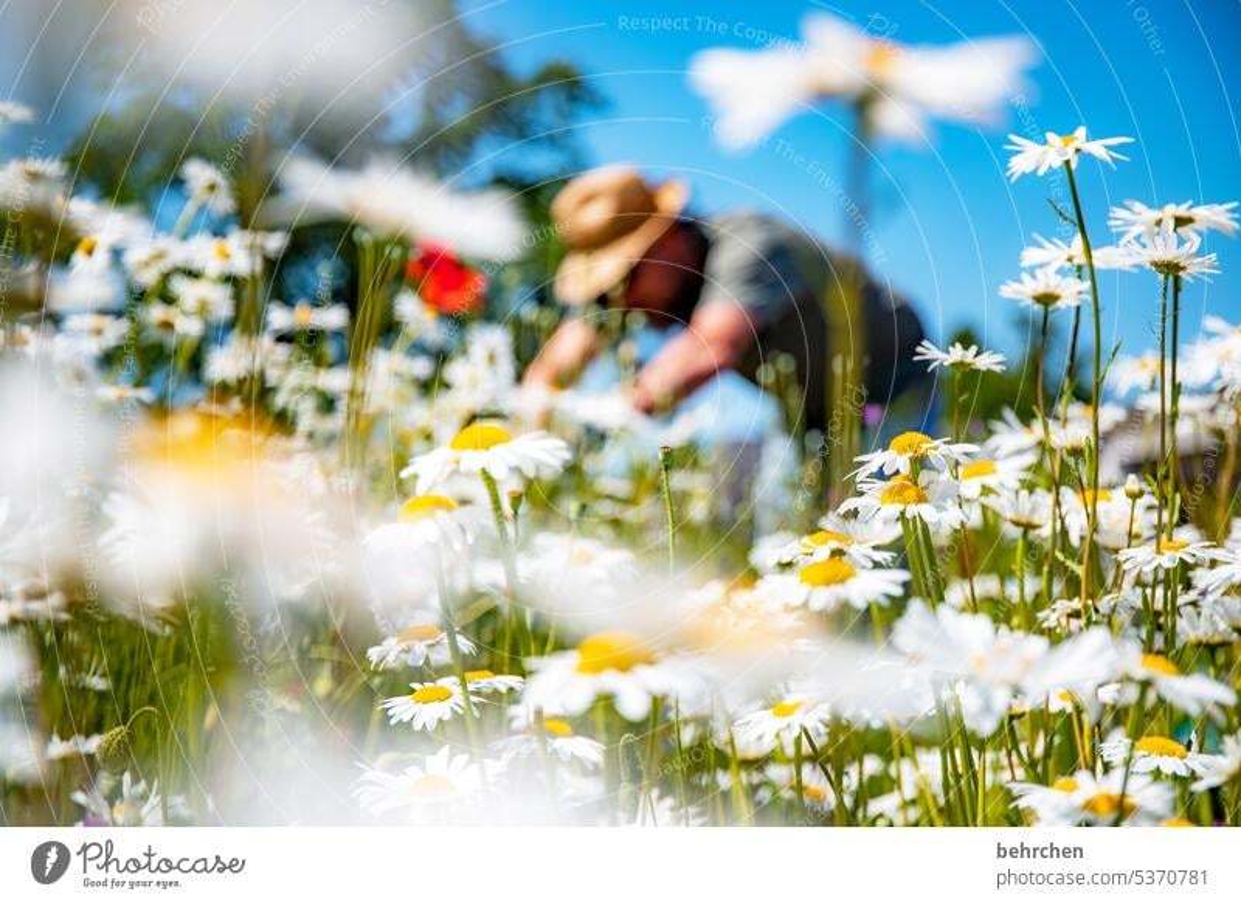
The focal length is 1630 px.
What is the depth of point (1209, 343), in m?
1.01
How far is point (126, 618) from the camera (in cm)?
101.3
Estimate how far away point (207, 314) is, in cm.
120.4
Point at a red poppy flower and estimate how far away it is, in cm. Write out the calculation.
Position in the image: (445, 281)
Edge pixels: (413, 258), (481, 306)
Apparent size = √((481 - 413)² + (306 - 258)²) = 83 px
True size ≈ 6.5 cm
Depth = focal length · true size / apparent size = 1630 · 6.5 / 83 = 127.7 cm
